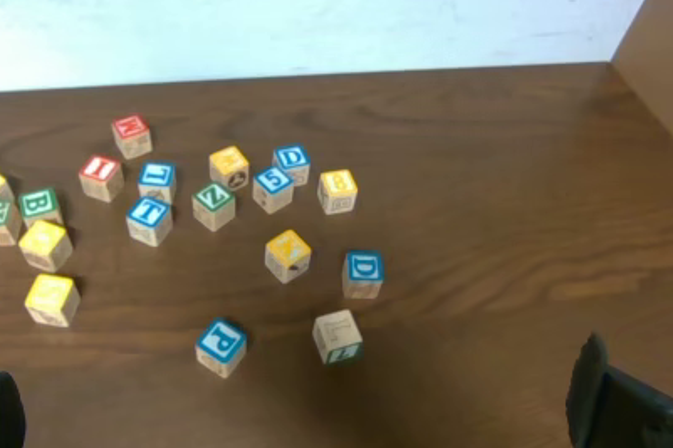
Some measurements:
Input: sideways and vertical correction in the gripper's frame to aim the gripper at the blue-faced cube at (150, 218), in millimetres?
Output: Left 130 mm, down 128 mm
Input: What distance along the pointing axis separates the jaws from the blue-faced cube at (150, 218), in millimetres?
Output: Approximately 374 mm
